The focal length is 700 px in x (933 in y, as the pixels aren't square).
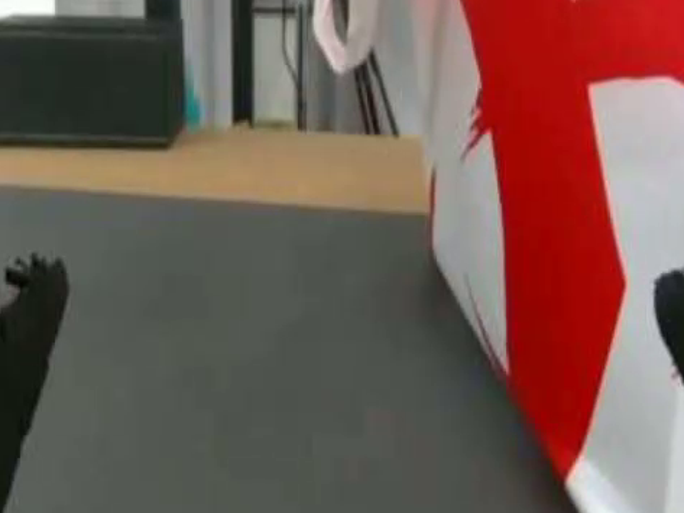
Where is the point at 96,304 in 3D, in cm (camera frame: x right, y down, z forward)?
(-14.4, 2.1, 40.1)

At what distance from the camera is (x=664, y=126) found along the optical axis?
198 millimetres

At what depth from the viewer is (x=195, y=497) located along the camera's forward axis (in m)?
0.268

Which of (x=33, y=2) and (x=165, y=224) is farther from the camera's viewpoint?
(x=33, y=2)

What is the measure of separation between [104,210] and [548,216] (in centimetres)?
39.8

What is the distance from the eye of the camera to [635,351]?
0.699ft

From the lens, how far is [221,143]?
29.82 inches

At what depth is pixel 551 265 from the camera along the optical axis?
9.53 inches

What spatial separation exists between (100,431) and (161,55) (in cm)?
46.6

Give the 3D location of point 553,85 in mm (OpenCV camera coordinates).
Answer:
(67, -41, 232)

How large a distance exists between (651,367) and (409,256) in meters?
0.281

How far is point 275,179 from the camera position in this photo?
2.116ft

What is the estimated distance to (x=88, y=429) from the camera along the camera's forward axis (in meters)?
0.298

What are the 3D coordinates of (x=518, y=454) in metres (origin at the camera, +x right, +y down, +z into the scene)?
(0.074, 0.063, 0.300)

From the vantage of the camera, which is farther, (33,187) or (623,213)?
(33,187)

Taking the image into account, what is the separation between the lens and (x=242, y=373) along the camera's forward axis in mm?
348

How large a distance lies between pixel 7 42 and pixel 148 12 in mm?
290

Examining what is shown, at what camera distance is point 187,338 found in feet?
1.223

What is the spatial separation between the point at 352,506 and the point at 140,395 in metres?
0.115

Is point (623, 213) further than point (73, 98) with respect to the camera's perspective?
No

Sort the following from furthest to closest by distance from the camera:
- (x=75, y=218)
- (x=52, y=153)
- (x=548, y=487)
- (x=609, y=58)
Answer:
(x=52, y=153)
(x=75, y=218)
(x=548, y=487)
(x=609, y=58)

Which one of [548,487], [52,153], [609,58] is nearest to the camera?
[609,58]

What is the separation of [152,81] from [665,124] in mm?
598
